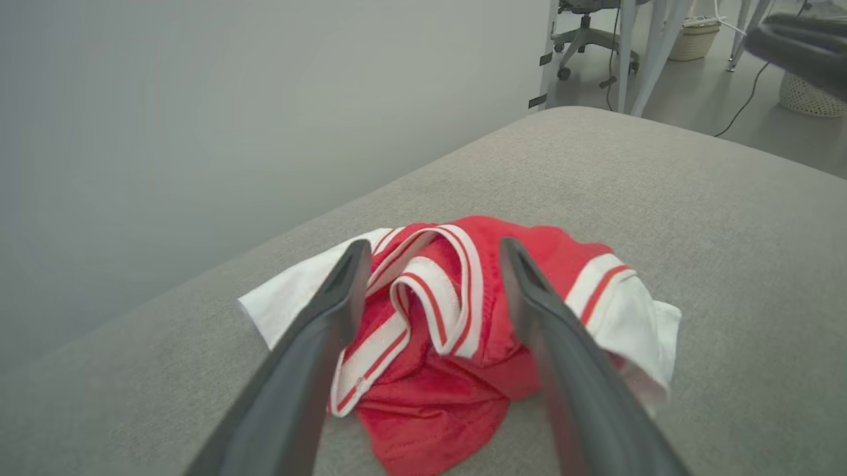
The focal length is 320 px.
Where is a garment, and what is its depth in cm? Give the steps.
Position in the image: (430, 397)
Edges: (437, 224), (495, 432)
Apparent size = √((495 - 437)² + (432 - 224)²) = 216 px
Physical size ≈ 11.7 cm
Depth = focal length × physical size / apparent size = 320 × 11.7 / 216 = 17.3 cm
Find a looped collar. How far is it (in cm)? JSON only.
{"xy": [430, 291], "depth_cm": 15.1}
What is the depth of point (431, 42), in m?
0.510
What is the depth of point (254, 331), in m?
0.227
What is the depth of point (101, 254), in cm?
40.7
